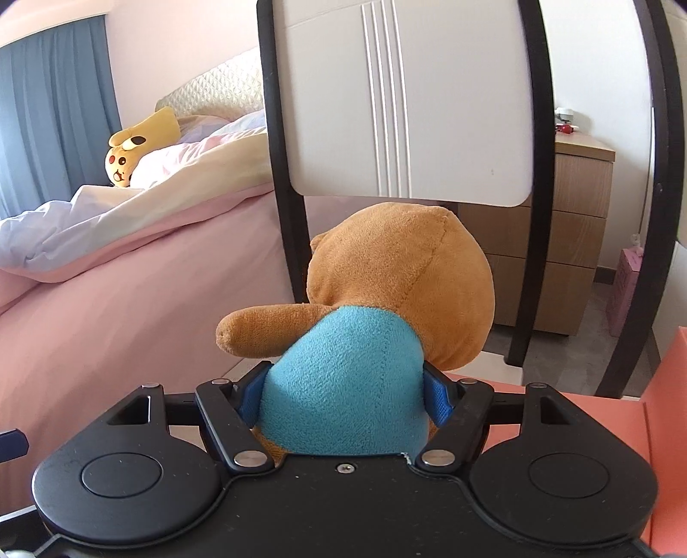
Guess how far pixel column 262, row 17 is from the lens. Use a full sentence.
Pixel column 262, row 17 lies at roughly 297 millimetres from the camera.
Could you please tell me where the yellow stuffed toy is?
The yellow stuffed toy is on the bed, next to the bedding near the headboard.
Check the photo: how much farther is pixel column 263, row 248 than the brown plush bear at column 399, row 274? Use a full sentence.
Compared with the brown plush bear at column 399, row 274, pixel column 263, row 248 is farther from the lens by 278 millimetres.
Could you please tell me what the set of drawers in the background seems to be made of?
The set of drawers seems to be made of wood or a wood-look material.
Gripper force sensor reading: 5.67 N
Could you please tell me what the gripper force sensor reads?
The gripper force sensor reads 5.67 N.
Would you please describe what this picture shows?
A black gripper is around a brown stuffed toy with a blue body, seen from behind on a chair with a white backrest panel and black frame, with a pink bed and a set of drawers in the background.
